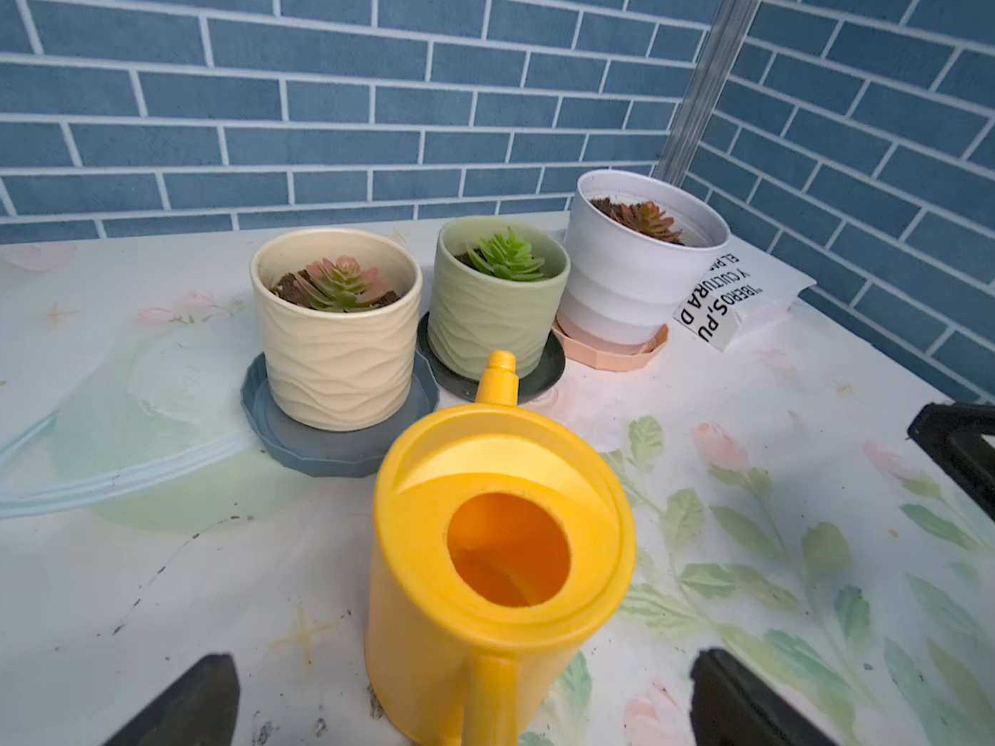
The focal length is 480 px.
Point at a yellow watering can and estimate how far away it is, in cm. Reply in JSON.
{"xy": [471, 498], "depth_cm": 16.9}
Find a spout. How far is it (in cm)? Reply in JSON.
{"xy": [500, 380], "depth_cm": 22.7}
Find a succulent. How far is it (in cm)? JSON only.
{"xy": [642, 211], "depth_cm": 40.4}
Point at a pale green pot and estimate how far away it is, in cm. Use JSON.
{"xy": [490, 312], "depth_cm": 33.3}
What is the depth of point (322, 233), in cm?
32.5
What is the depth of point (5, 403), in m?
0.308
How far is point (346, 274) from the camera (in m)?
0.299
